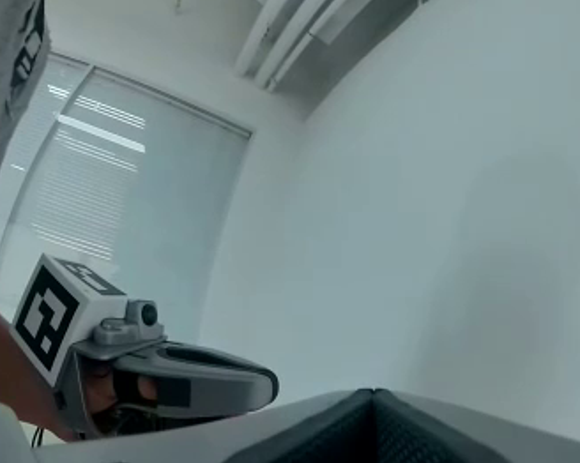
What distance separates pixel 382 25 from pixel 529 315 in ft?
5.109

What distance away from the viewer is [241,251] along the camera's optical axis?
1.455 metres

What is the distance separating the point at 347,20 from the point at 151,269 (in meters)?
1.528

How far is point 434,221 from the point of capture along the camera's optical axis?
47.4cm

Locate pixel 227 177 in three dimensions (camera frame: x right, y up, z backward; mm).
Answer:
(-345, 293, -1508)

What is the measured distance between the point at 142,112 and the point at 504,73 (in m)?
1.591

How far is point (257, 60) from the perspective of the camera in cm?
163.4

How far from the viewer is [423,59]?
0.694 metres

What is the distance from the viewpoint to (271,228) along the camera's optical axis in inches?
58.76

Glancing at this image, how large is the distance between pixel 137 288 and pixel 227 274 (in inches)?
17.65

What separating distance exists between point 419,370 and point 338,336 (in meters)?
0.268

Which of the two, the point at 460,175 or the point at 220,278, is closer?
the point at 460,175

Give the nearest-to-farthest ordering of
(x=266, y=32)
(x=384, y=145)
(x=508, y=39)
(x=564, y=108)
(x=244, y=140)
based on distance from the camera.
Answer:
(x=564, y=108) < (x=508, y=39) < (x=384, y=145) < (x=266, y=32) < (x=244, y=140)

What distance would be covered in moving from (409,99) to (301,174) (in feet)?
2.357

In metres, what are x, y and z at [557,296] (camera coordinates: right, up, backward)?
(0.334, -0.077, -0.222)

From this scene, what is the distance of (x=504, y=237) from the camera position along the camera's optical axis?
12.70 inches

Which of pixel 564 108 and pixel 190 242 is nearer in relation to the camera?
pixel 564 108

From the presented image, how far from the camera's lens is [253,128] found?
1586 mm

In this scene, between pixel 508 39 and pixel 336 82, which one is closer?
pixel 508 39

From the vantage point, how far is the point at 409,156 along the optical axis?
61.2 cm

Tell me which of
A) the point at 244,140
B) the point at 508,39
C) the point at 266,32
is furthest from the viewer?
the point at 244,140

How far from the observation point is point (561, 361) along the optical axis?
19.0 cm

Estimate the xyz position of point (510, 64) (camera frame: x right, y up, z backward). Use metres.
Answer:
(0.422, 0.371, -0.389)
